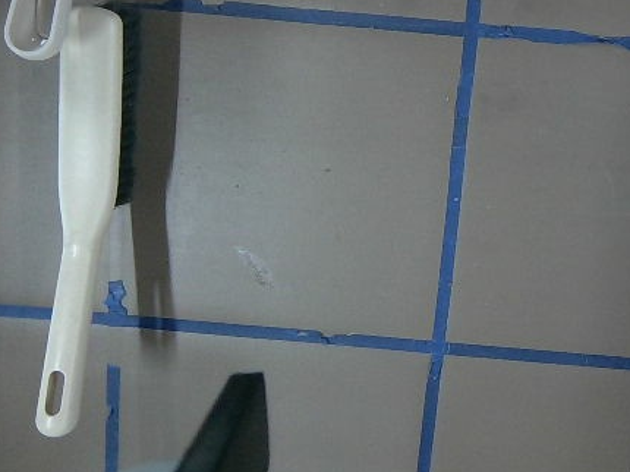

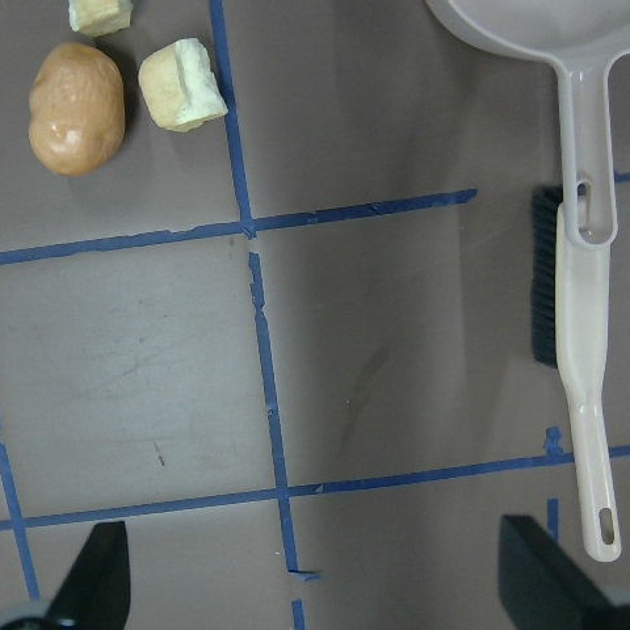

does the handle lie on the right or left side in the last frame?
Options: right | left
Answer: right
